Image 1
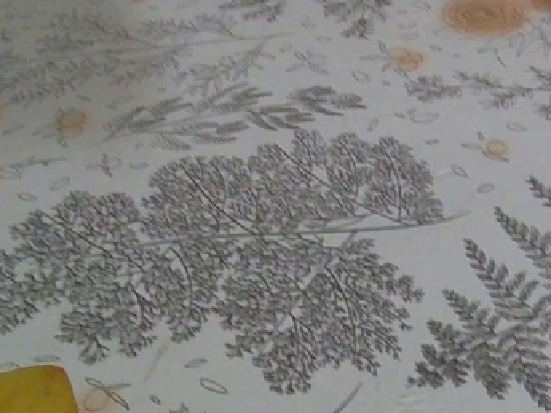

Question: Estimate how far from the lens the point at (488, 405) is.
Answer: 16.7 centimeters

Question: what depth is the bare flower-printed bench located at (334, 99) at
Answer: 26.0 centimeters

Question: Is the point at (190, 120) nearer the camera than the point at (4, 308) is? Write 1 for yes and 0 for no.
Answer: 0

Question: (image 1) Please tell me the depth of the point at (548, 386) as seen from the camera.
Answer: 16.7 centimeters

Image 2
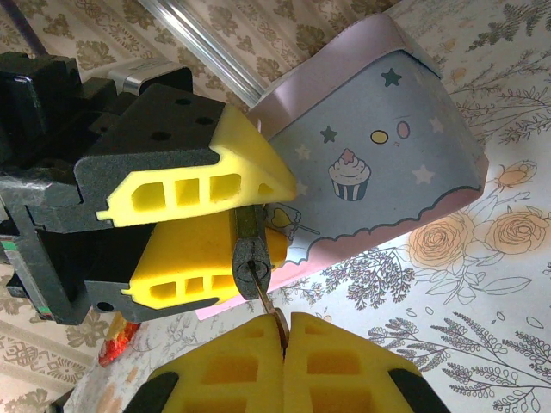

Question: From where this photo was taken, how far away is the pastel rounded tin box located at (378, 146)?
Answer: 12.2 centimeters

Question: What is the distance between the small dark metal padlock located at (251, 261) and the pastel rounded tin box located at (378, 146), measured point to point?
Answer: 6.1 centimeters

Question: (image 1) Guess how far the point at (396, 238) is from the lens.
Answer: 20.8 centimeters

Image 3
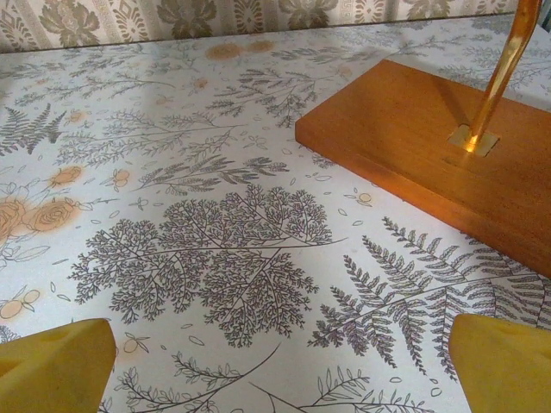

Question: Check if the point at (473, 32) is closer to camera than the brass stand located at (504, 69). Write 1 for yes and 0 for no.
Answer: 0

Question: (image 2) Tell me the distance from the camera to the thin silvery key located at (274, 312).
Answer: 9.1 centimeters

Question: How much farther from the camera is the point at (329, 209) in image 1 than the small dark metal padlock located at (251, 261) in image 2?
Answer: 10.8 centimeters

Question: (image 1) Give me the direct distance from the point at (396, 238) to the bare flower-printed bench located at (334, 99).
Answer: 7.8 centimeters

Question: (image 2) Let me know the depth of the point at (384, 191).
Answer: 12.6 centimeters

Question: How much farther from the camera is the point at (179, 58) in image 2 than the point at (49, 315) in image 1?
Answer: 51.5 centimeters

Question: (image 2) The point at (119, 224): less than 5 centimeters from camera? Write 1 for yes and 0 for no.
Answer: 0

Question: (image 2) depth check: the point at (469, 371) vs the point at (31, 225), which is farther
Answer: The point at (469, 371)

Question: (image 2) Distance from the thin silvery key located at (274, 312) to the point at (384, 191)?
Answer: 6.4 centimeters

